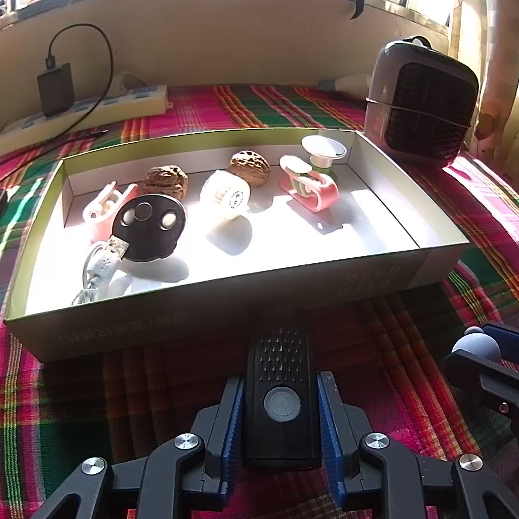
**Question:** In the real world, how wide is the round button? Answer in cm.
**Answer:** Roughly 1.3 cm.

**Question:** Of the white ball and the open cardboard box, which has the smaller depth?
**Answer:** The open cardboard box.

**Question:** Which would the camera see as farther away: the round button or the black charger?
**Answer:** The black charger.

